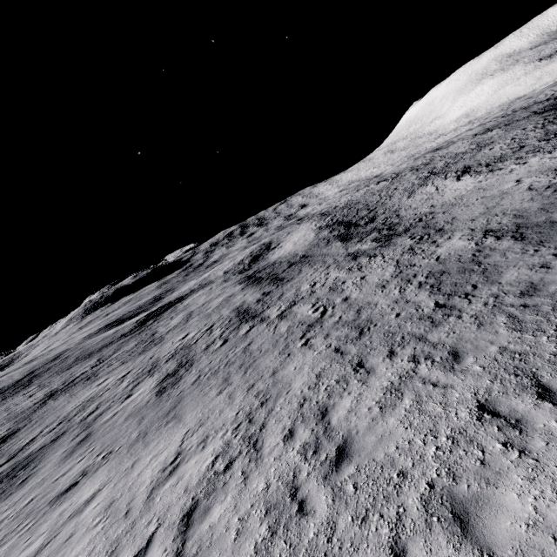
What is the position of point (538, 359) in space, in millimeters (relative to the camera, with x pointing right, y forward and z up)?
(5728, 6141, -1775)

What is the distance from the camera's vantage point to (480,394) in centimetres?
593

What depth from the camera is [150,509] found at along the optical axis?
7.62 meters

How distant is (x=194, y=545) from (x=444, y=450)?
5.45m

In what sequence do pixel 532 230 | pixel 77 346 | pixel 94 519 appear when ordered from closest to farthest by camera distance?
pixel 94 519 < pixel 532 230 < pixel 77 346

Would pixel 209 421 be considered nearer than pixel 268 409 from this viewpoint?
No

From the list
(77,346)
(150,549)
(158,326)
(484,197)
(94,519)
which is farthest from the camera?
(77,346)

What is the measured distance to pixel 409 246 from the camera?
20859 millimetres

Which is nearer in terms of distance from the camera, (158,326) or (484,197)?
(484,197)

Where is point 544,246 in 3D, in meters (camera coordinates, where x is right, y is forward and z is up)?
(11.12, 11.65, 1.33)

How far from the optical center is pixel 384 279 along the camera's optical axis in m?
16.8

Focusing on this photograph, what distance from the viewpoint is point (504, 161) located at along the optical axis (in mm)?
35438

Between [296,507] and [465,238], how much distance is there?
17.8 m

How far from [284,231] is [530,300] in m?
69.2

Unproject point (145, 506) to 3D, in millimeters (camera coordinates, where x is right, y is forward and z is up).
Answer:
(-3721, 7809, -6405)

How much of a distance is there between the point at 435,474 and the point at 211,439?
706cm

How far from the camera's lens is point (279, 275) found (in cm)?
3303

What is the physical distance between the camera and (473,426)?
209 inches

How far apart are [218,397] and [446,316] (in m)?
9.85

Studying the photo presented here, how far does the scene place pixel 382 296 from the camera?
570 inches

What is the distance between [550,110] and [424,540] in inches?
2951

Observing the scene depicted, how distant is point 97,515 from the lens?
854cm
